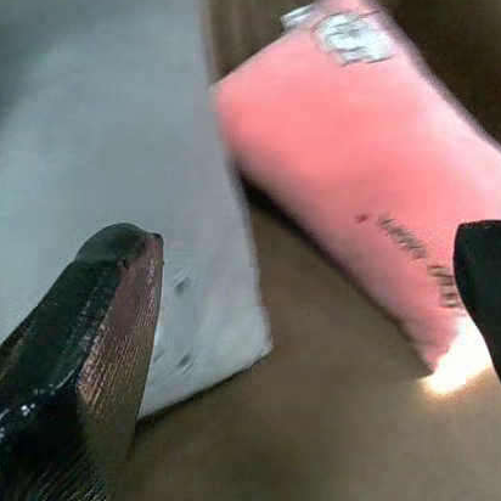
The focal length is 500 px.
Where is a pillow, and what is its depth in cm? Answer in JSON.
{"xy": [339, 124], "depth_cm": 49.8}
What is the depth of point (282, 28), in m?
0.571
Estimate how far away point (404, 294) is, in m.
0.482
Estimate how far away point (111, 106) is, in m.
0.349
